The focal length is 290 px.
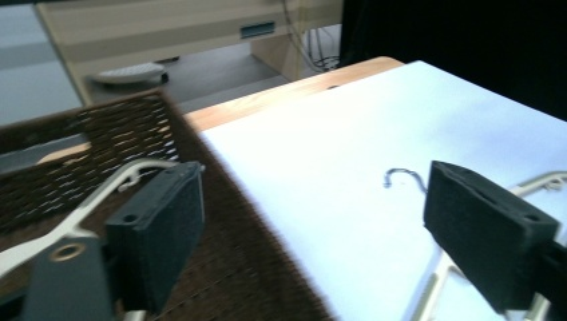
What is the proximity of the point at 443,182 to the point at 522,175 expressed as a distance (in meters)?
0.436

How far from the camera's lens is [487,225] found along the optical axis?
0.235ft

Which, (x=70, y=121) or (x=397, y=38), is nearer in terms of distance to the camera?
(x=70, y=121)

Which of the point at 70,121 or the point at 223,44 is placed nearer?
the point at 70,121

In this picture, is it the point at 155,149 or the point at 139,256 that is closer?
the point at 139,256

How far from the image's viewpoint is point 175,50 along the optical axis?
138.0 cm

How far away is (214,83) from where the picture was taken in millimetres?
1839

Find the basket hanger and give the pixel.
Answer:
[100, 194]

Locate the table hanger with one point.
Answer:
(411, 173)

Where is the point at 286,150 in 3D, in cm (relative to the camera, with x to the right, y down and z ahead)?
(0.5, -1.6, 44.1)

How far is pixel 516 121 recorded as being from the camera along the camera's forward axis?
0.518 m

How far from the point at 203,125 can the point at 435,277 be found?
1.354ft

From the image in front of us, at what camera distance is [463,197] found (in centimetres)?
7.9

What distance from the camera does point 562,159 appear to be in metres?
0.438

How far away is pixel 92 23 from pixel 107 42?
0.273 ft

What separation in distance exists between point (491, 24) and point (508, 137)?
53.6 centimetres

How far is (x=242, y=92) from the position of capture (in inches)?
69.30

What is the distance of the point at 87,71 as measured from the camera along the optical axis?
1.230 metres

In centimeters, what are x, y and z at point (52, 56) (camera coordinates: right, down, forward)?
(-88.9, -40.0, 110.8)
